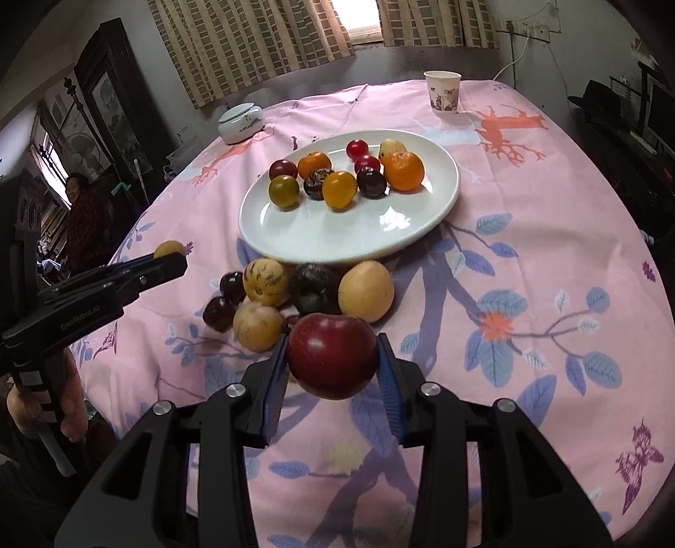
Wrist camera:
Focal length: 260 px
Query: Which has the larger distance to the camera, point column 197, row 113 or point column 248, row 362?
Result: Of point column 197, row 113 and point column 248, row 362, the one with the larger depth is point column 197, row 113.
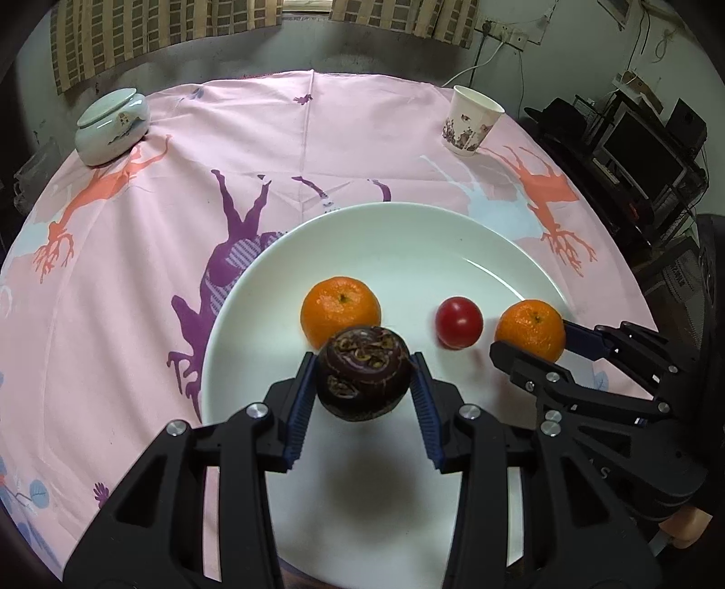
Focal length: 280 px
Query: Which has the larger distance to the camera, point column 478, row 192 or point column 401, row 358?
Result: Of point column 478, row 192 and point column 401, row 358, the one with the larger depth is point column 478, row 192.
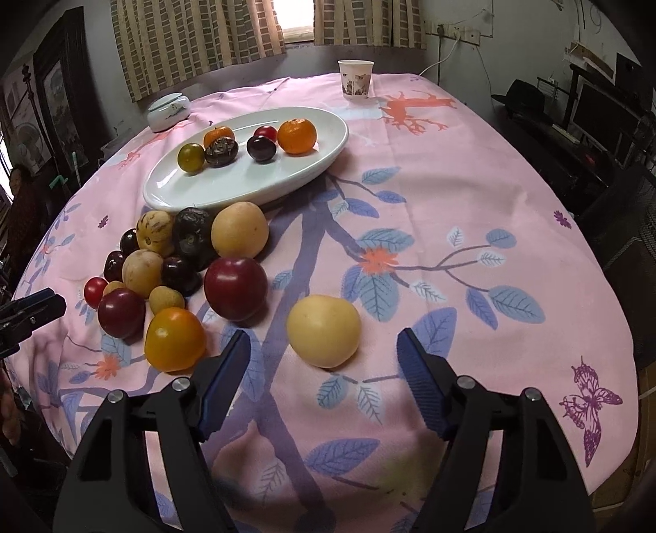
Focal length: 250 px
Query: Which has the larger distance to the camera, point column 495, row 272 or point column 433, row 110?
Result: Of point column 495, row 272 and point column 433, row 110, the one with the larger depth is point column 433, row 110.
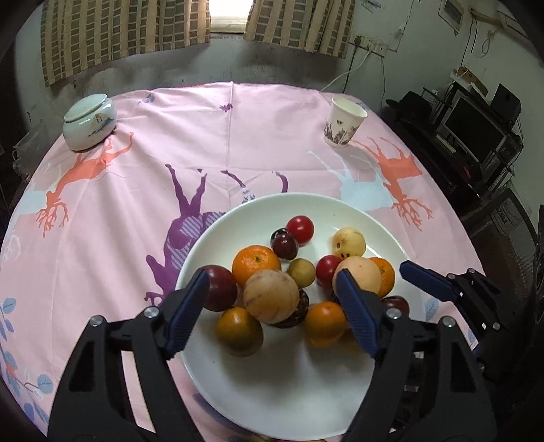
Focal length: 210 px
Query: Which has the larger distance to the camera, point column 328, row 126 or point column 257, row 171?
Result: Of point column 328, row 126 and point column 257, row 171, the one with the larger depth is point column 328, row 126.
